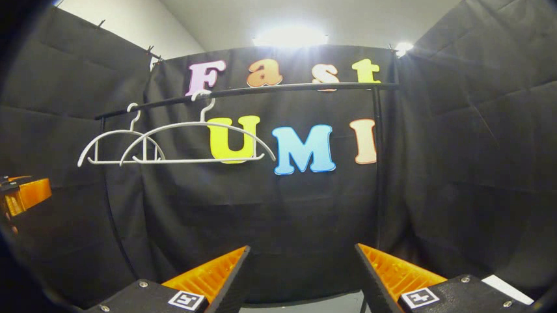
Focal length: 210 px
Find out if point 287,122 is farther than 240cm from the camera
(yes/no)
no
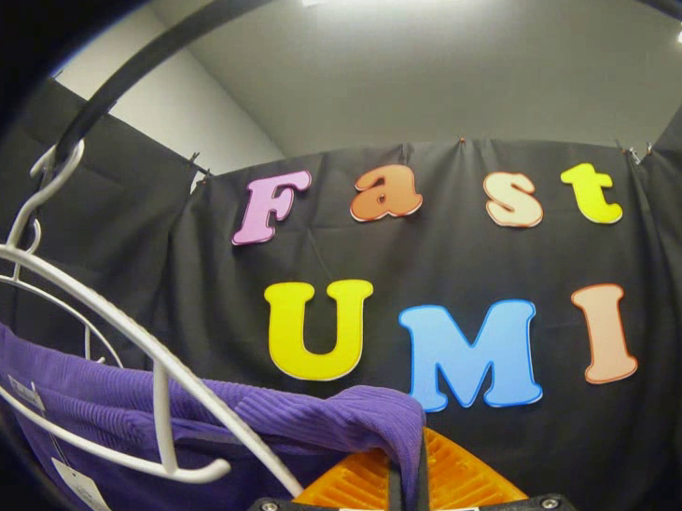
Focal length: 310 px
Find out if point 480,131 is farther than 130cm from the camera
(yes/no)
yes
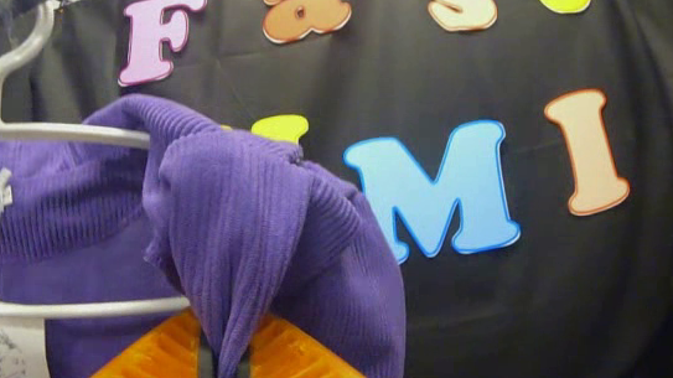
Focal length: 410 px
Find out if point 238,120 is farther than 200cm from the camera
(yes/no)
no
